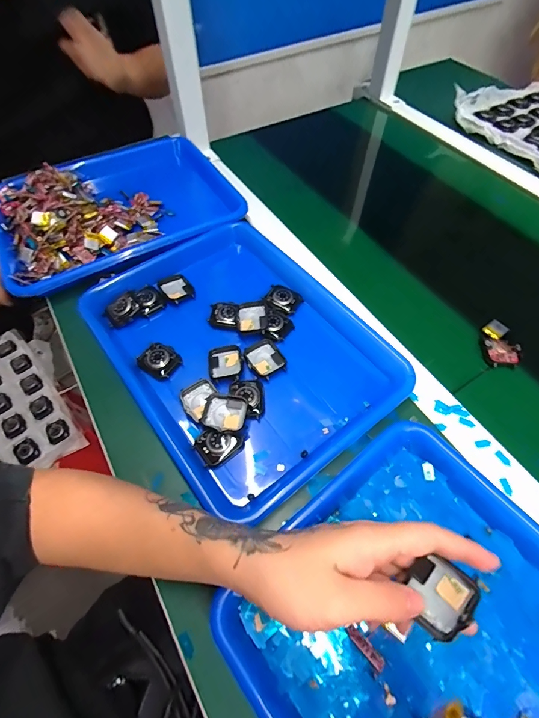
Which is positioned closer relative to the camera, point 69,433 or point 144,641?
point 144,641

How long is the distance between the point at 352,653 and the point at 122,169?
0.700 m

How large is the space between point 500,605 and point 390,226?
33.90 inches

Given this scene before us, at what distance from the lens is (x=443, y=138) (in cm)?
69.3

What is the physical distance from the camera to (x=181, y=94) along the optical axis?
1.759ft

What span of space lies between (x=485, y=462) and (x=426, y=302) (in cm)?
73.8

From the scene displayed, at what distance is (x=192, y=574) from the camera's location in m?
0.244

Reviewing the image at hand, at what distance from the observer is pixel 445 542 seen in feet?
0.709

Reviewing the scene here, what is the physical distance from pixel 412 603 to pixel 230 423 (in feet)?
0.672

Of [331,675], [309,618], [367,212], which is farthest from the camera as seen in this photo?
[367,212]

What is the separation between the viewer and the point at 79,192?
506 mm

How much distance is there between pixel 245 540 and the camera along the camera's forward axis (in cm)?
22.8

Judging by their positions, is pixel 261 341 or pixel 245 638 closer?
pixel 245 638

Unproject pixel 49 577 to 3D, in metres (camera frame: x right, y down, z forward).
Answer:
(-0.650, 0.644, 1.030)

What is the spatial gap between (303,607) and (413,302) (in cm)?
95.1

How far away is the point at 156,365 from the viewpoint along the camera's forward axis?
0.386 metres

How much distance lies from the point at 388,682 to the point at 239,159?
2.673 ft

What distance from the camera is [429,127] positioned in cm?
70.7

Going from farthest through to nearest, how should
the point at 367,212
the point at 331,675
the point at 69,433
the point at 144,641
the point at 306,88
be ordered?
the point at 306,88, the point at 367,212, the point at 69,433, the point at 144,641, the point at 331,675

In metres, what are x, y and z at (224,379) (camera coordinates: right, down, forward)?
(-0.049, 0.022, 0.378)

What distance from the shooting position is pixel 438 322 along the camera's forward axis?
0.991 metres

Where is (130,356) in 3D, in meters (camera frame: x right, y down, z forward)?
(-0.160, -0.002, 0.404)
